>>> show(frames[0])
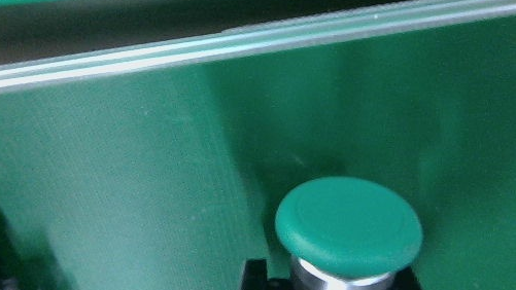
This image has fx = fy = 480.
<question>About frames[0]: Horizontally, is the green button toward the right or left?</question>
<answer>right</answer>
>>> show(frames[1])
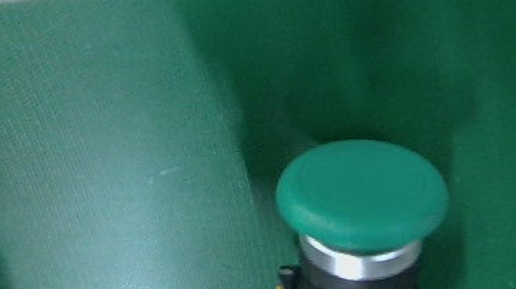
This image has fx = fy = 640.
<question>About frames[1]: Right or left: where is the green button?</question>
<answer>right</answer>
